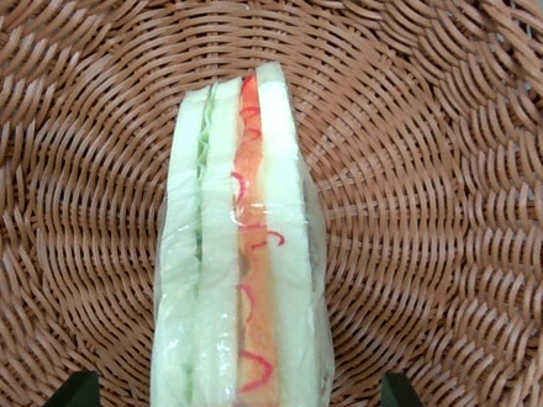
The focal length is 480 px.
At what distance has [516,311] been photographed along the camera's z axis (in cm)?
20.3

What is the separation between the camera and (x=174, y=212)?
6.34 inches

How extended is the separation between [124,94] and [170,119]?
0.081 feet

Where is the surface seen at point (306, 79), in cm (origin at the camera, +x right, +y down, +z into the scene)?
(1.6, -5.8, 22.6)

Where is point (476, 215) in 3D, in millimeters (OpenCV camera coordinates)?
(97, 6, 223)

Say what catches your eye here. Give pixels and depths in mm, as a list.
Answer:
- reddish-brown wicker basket (474,172): 221 mm
- sandwich (240,283): 141 mm

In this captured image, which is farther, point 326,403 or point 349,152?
point 349,152

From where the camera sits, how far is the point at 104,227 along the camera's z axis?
240mm

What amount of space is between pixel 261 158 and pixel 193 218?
31 millimetres

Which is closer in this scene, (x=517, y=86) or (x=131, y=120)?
(x=517, y=86)

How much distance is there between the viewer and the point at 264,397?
0.418 feet

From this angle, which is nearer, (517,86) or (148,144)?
(517,86)

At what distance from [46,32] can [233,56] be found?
0.267ft

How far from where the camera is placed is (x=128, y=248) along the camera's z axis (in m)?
0.24

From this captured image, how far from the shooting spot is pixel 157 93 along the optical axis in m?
0.23

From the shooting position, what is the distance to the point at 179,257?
0.15m

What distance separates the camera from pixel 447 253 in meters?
0.23

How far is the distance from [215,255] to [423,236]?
122 mm
